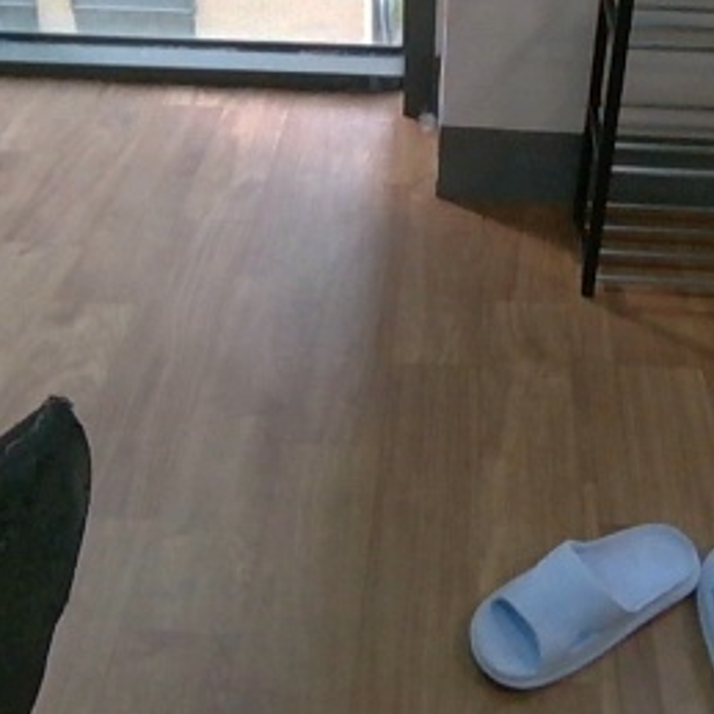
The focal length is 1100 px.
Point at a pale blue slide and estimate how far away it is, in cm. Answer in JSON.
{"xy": [588, 594], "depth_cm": 85.6}
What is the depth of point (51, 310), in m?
1.25
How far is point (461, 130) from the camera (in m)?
1.39
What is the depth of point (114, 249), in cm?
135.3
